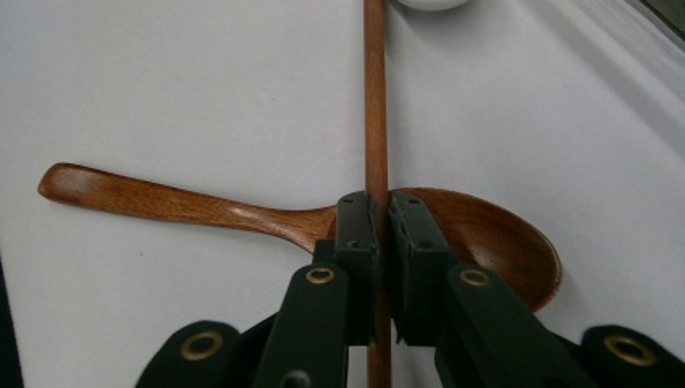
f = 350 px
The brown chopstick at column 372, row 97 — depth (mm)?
110 mm
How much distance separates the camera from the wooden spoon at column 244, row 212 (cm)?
12.1 cm
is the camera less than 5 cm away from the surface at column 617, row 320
No
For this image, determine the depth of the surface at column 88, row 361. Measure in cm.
11.7 cm
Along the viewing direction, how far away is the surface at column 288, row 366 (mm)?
47 mm
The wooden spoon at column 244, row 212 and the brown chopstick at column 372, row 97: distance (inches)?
2.3 in
